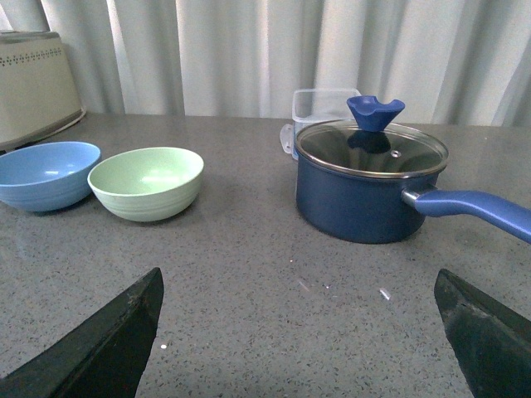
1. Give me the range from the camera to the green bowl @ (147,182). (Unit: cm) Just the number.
45.7
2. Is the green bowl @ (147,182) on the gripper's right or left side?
left
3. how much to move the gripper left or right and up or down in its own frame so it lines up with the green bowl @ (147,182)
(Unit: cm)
left by 17.3 / down by 13.5
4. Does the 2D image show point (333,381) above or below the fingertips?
below
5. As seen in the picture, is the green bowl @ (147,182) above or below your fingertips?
above
